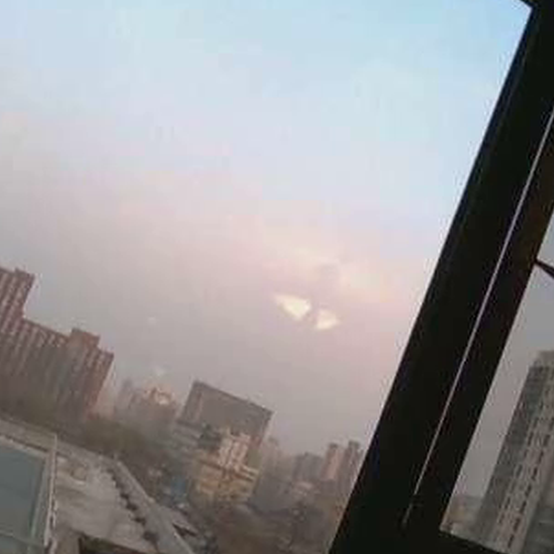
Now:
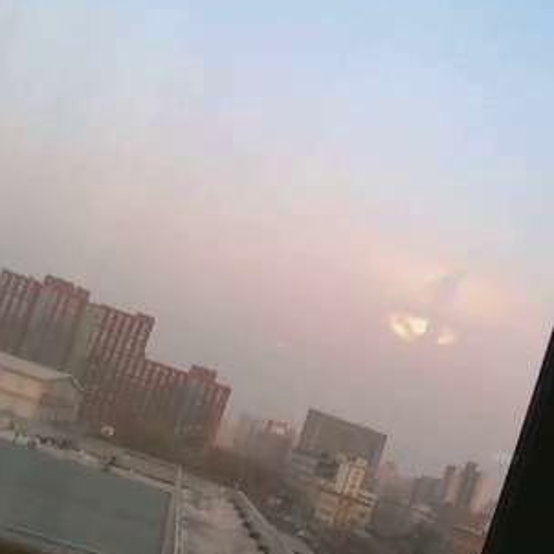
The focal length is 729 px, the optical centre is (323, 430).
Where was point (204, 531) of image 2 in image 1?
[79, 501]
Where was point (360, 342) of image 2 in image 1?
[246, 318]
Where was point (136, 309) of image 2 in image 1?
[15, 265]
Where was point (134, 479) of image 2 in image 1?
[5, 444]
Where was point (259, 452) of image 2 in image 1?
[138, 422]
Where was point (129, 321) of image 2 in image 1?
[6, 278]
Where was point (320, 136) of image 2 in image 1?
[215, 107]
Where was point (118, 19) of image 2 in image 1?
out of view
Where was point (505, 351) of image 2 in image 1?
[386, 336]
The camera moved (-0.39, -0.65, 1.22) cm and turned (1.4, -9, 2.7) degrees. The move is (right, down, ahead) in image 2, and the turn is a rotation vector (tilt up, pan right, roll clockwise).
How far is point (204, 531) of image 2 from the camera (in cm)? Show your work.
Same point in image 1: (79, 501)
Lens distortion: small
Without the rotation = (79, 501) rotated by (-1.4, 9, -2.7) degrees = (204, 524)
Shift in y = 524 − 531 = -7 px, too small to triangulate
Estimated depth ≈ 84.5 cm
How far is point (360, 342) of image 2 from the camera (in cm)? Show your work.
Same point in image 1: (246, 318)
Lens distortion: small
Without the rotation = (246, 318) rotated by (-1.4, 9, -2.7) degrees = (356, 338)
Shift in x = 356 − 360 = -4 px, too small to triangulate
Estimated depth ≈ 85.2 cm
